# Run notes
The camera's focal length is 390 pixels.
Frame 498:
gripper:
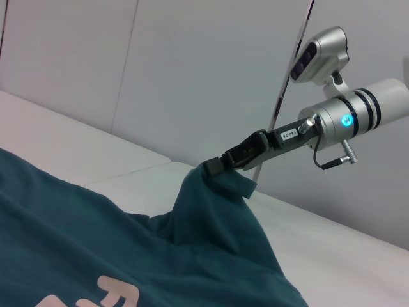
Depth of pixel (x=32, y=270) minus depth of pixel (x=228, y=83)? Close to -47.7cm.
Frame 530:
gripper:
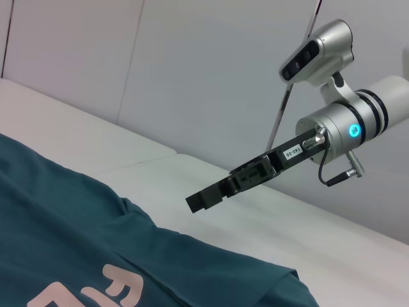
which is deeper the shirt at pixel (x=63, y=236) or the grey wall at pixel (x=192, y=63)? My answer is the grey wall.
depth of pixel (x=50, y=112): Around 90.3cm.
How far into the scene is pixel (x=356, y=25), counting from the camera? The depth is 73.3cm.
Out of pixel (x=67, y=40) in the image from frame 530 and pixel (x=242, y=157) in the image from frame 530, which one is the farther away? Pixel (x=67, y=40) in the image from frame 530 is deeper.
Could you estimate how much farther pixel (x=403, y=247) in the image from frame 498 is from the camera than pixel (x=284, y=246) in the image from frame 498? Pixel (x=403, y=247) in the image from frame 498 is farther by 16.9cm.
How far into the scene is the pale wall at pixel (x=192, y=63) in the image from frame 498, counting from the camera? Roughly 87.2cm from the viewpoint.
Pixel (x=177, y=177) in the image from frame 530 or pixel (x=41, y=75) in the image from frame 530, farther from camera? The farther one is pixel (x=41, y=75) in the image from frame 530.
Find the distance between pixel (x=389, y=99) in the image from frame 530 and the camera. About 46.0cm from the camera.
